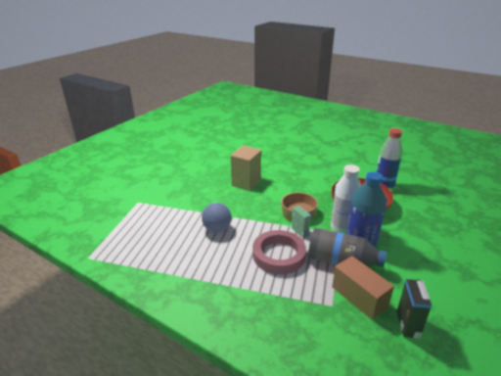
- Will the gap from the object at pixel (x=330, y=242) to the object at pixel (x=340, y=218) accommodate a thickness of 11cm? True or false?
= False
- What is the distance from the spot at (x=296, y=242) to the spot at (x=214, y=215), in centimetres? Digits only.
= 18
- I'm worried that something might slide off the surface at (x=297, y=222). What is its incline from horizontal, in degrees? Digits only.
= 90
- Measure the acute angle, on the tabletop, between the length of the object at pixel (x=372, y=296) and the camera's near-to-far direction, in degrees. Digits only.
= 36
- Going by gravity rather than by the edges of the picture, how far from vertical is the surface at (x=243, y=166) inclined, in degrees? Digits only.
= 0
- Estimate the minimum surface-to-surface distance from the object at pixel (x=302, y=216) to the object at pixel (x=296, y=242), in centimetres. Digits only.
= 2
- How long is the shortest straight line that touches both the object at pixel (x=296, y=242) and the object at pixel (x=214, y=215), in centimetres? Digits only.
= 7
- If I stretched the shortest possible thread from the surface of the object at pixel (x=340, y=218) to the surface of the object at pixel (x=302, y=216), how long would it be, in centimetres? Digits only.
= 6
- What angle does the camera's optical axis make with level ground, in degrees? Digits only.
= 32
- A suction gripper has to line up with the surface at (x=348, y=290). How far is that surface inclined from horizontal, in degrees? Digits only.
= 90
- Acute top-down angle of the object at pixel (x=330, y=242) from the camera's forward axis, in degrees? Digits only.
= 69
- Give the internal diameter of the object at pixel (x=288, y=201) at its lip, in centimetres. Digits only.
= 8
